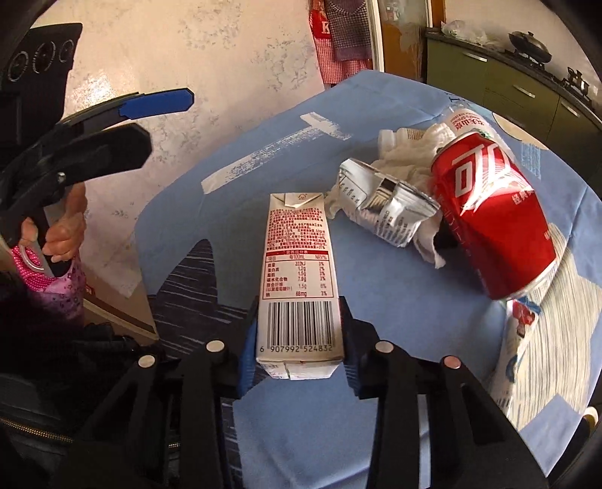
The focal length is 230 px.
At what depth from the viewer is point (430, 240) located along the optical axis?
14.2cm

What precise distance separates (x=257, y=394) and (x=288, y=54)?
1104 mm

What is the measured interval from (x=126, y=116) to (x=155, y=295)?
167mm

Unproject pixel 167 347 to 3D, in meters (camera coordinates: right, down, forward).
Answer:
(-0.113, 0.088, 0.164)

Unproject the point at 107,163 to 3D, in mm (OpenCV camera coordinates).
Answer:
(-74, -32, 63)

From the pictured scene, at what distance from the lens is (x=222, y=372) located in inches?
2.71

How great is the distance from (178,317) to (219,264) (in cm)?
6.1

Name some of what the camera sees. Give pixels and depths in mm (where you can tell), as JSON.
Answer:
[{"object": "dented red can", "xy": [493, 218], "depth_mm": 104}, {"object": "crumpled silver wrapper", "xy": [387, 210], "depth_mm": 110}, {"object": "blue tablecloth", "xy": [376, 324]}, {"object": "white tissue", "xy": [409, 151], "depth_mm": 172}, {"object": "flat packet", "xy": [515, 354]}]

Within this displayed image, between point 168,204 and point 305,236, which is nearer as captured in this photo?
point 305,236

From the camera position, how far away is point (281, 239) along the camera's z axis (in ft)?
0.42

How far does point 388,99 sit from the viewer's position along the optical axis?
310 mm

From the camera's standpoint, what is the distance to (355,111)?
0.31m

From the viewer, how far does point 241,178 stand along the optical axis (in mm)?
264

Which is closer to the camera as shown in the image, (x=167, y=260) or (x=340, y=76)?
(x=167, y=260)

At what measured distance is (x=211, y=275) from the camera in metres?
0.20

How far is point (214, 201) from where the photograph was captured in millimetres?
251

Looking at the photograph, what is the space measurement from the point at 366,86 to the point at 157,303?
1.553 feet

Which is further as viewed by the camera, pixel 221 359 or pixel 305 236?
pixel 305 236
